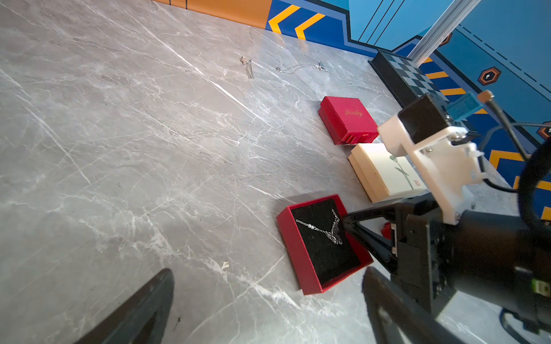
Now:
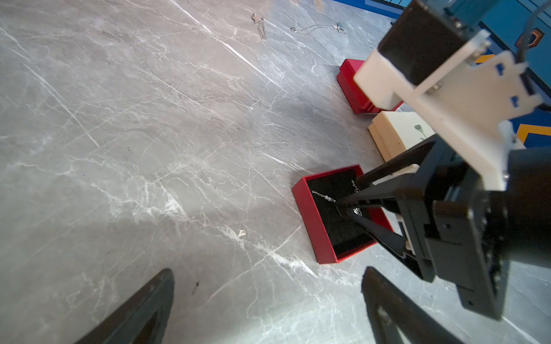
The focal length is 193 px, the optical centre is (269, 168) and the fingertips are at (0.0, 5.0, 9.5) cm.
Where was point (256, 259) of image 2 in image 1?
[239, 291]
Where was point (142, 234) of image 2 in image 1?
[126, 269]
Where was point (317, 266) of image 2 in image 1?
[299, 296]
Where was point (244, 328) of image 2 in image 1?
out of view
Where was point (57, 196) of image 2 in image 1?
[45, 233]
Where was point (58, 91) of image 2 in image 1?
[55, 131]
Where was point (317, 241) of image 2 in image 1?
[300, 271]
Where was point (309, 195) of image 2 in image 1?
[294, 223]
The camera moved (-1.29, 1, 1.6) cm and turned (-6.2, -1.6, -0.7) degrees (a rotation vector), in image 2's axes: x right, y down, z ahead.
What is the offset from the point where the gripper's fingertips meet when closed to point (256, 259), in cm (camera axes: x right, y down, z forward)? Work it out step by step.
Same point in image 1: (239, 291)
Lens distortion: small
Corrected for the turn = (239, 291) rotated by (6.2, 1.6, 0.7) degrees = (245, 263)
Shift in x = 245 − 256 = -11 px
Pixels from centre = 245 − 269 = -24 px
Depth = (focal length × move right − pixels from centre × move ahead) / shift = (193 × (-1.29) − (-24) × 1.6) / (-11) = (-248.97 − (-38.4)) / (-11) = -210.57 / (-11) = 19.1 cm
Right of the camera ≈ -1.3 cm
Down from the camera ≈ 8.4 cm
From the fingertips = (right, down, depth) − fingertips = (-1.3, 8.4, 19.1) − (0.0, 5.0, 9.5) = (-1.3, 3.4, 9.6) cm
Would the fingertips close on that exact spot? no
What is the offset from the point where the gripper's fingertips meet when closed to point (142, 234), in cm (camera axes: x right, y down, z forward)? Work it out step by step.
Same point in image 1: (126, 269)
Lens distortion: small
Corrected for the turn = (126, 269) rotated by (6.2, 1.6, 0.7) degrees = (140, 241)
Shift in y = 241 − 234 = 7 px, too small to triangulate
Depth ≈ 16.5 cm
Right of the camera ≈ -10.9 cm
Down from the camera ≈ 5.3 cm
From the fingertips = (right, down, depth) − fingertips = (-10.9, 5.3, 16.5) − (0.0, 5.0, 9.5) = (-10.9, 0.3, 7.0) cm
Would the fingertips close on that exact spot? no
